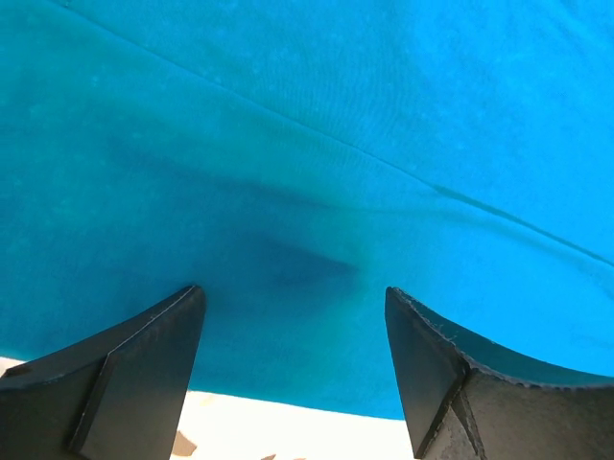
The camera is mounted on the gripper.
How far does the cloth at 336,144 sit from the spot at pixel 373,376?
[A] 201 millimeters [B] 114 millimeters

[B]

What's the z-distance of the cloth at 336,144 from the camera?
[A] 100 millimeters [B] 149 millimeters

[B]

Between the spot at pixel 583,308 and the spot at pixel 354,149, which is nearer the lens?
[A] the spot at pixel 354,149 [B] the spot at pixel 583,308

[A]

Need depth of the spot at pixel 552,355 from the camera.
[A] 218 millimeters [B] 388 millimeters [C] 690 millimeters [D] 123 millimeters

[A]

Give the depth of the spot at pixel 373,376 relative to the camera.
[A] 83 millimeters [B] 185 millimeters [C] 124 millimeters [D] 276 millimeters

[B]

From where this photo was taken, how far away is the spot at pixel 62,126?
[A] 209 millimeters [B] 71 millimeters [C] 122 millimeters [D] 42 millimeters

[C]

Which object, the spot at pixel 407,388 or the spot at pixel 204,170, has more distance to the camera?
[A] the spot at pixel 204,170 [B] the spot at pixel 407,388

[A]

